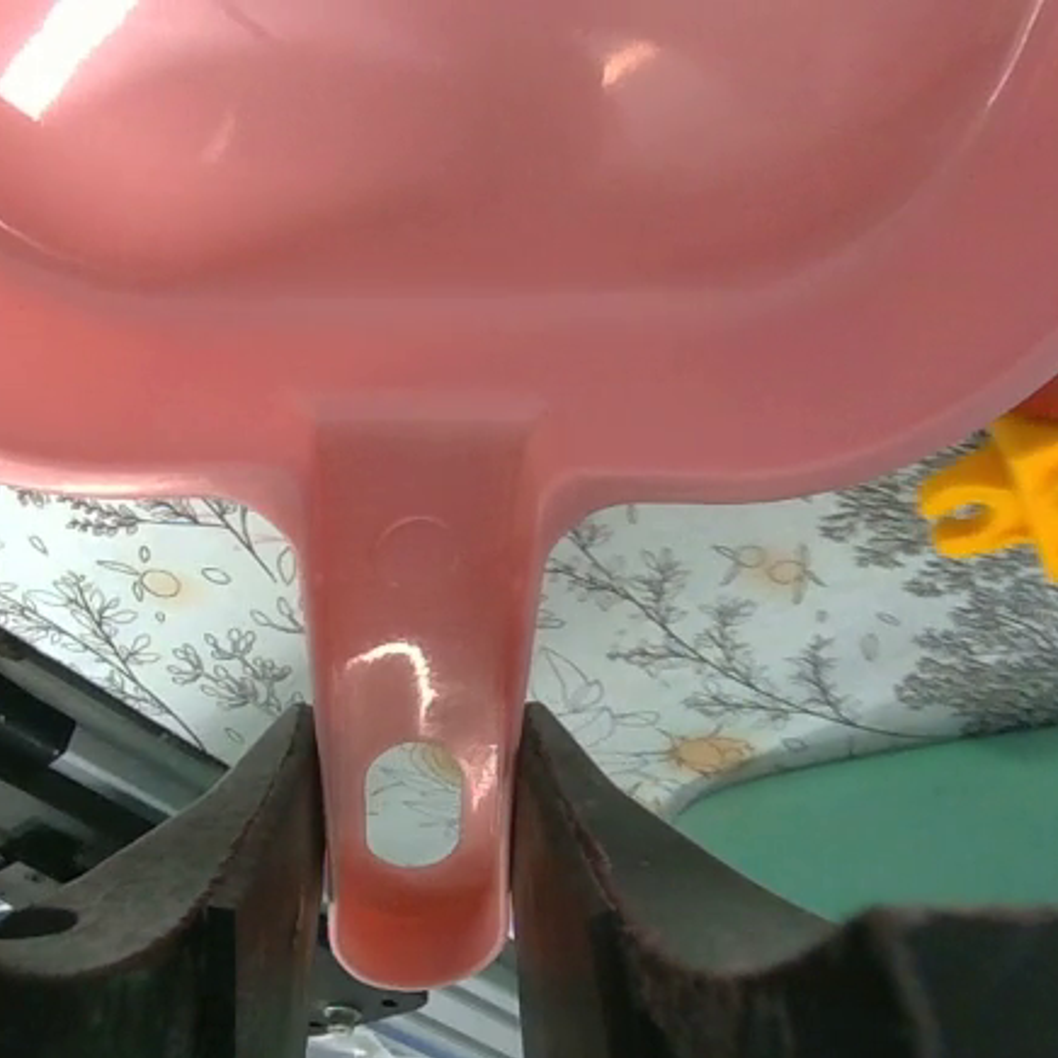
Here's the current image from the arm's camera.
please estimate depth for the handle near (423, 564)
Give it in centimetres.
Approximately 11.1 cm
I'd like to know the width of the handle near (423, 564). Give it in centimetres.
Approximately 2.3 cm
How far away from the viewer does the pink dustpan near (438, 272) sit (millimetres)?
Approximately 118 mm
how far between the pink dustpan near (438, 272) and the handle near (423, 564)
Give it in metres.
Approximately 0.034 m
